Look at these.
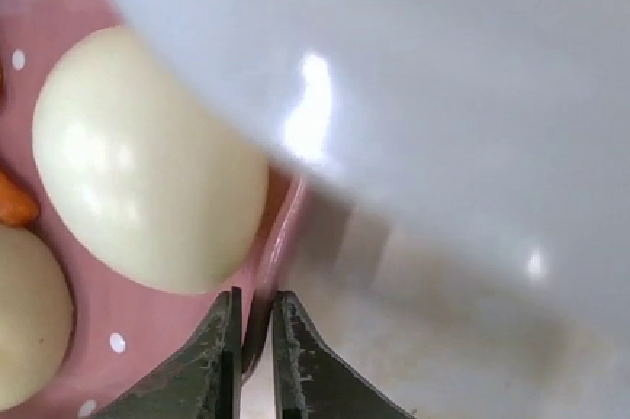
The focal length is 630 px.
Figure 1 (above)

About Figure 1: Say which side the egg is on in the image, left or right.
left
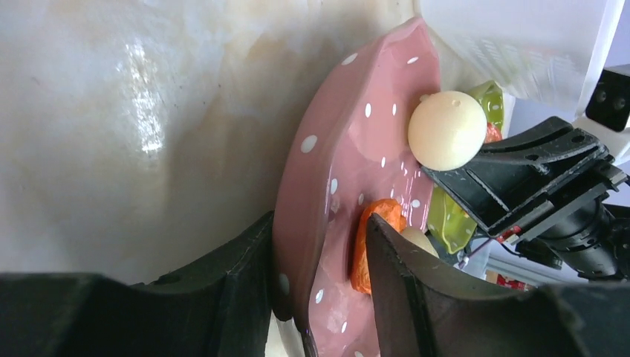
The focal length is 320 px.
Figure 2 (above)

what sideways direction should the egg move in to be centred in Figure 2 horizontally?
left
